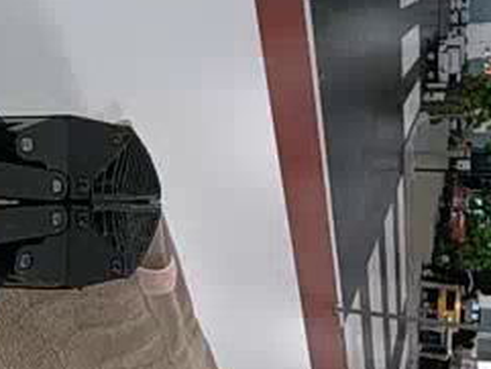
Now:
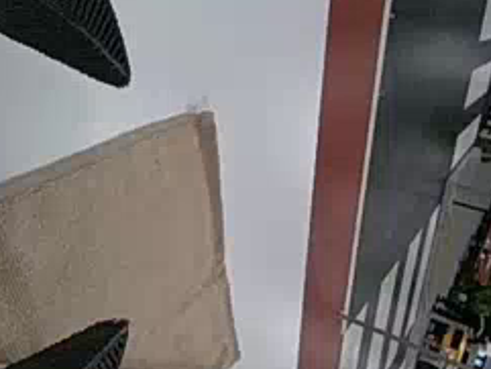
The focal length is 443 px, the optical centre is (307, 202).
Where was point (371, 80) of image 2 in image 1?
[308, 68]
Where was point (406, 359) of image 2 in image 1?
[408, 333]
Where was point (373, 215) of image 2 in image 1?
[343, 201]
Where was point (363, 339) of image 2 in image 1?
[363, 326]
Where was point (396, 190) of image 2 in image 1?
[358, 172]
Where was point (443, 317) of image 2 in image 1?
[432, 282]
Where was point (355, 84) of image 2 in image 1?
[293, 75]
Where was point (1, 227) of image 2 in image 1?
out of view
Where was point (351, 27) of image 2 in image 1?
[274, 18]
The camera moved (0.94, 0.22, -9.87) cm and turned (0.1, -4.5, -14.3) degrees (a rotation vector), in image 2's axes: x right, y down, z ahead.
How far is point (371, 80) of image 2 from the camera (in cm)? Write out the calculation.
In image 1: (308, 68)
Lens distortion: small
Corrected for the turn = (308, 68) rotated by (-0.1, 4.5, 14.3) degrees = (376, 77)
Parallax in x = 376 - 371 = 5 px, too small to triangulate
Estimated depth ≈ 298.0 cm
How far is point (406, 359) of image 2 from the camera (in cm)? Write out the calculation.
In image 1: (408, 333)
Lens distortion: small
Corrected for the turn = (408, 333) rotated by (-0.1, 4.5, 14.3) degrees = (408, 362)
Parallax in y = 362 - 359 = 3 px, too small to triangulate
Estimated depth ≈ 774.2 cm
